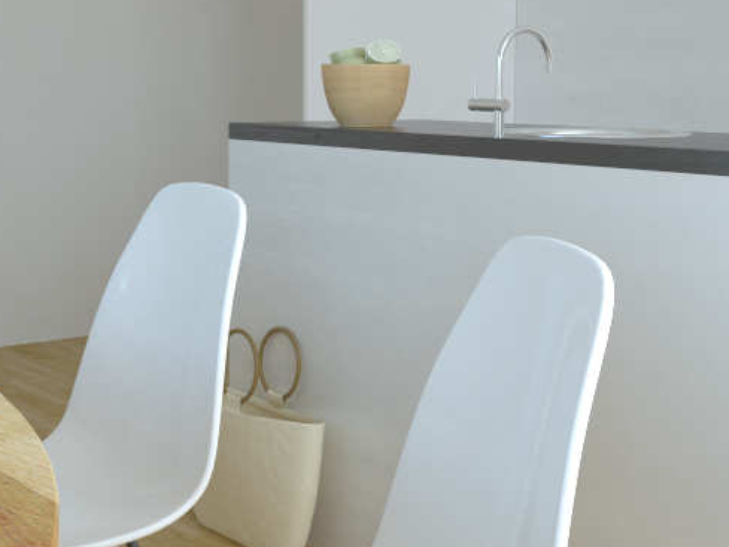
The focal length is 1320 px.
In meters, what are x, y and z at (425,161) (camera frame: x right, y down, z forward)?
(0.12, -0.22, 2.62)

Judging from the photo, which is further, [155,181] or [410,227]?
[155,181]

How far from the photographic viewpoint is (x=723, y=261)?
6.77 ft

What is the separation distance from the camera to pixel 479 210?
8.24 feet

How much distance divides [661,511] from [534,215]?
0.56 meters

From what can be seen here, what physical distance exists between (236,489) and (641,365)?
1142 mm

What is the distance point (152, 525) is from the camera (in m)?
1.76

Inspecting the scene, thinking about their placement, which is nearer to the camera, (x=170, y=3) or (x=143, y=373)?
(x=143, y=373)

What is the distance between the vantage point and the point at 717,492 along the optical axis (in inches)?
83.4

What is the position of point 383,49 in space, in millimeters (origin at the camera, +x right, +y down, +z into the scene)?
(44, -506, 2959)

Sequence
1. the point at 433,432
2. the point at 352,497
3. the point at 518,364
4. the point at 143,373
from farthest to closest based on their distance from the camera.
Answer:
the point at 352,497
the point at 143,373
the point at 433,432
the point at 518,364

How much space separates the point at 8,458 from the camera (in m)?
1.18

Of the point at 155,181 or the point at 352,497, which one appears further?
the point at 155,181

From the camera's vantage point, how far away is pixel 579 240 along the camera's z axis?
7.57 feet

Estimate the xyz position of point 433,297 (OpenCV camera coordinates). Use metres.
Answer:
(0.14, 0.05, 2.64)

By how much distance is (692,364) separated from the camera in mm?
2134

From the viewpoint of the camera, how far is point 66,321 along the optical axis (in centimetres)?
545

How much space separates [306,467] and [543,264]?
1640 mm

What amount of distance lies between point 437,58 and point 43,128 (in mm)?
1645

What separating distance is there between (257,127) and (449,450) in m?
1.80

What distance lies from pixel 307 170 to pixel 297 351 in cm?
41

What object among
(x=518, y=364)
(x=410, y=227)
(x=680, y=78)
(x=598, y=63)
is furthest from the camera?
(x=598, y=63)

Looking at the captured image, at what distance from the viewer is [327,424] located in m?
2.97
